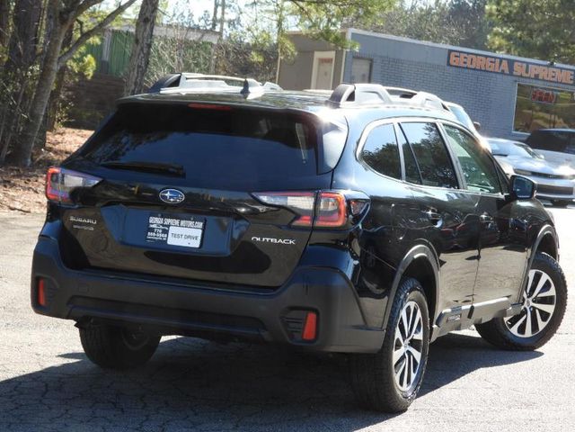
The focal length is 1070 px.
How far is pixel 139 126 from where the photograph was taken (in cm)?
556

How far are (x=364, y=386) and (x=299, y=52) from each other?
29.3m

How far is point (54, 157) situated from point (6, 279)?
10.8 m

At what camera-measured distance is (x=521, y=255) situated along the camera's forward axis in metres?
7.30

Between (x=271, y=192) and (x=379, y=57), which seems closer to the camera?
(x=271, y=192)

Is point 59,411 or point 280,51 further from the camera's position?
point 280,51

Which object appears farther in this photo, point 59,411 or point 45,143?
point 45,143

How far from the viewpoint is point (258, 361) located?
6.78 metres

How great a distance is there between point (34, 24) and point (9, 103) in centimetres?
163

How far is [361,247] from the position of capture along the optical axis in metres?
5.17

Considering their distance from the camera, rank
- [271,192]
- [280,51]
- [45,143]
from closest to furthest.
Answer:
1. [271,192]
2. [45,143]
3. [280,51]

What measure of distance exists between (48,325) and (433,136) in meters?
2.99

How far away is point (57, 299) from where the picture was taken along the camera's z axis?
212 inches

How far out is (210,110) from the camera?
214 inches

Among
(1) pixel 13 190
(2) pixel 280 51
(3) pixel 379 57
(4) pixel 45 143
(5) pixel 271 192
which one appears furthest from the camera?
(3) pixel 379 57

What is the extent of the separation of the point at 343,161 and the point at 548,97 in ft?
113

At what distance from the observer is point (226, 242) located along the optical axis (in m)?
5.11

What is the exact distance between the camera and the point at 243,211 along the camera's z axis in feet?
16.7

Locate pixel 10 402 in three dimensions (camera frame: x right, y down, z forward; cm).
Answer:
(-139, 93, 537)

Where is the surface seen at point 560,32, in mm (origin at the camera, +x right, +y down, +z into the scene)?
(10624, -7124, 41781)

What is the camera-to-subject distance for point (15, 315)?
7.70 m

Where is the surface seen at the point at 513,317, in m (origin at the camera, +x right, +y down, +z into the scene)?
(1.64, 0.73, 7.77)

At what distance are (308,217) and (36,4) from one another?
13.9 metres
